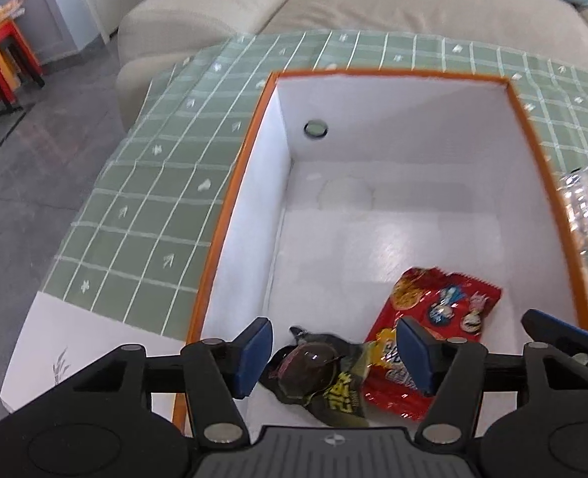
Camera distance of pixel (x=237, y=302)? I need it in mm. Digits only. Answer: 246
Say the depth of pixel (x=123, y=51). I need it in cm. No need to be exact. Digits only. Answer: 69
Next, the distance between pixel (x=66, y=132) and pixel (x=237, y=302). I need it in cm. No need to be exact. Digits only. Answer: 158
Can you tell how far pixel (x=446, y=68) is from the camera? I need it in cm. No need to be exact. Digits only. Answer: 48
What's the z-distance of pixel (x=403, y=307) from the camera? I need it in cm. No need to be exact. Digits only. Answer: 26
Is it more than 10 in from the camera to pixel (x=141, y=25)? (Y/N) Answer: Y.
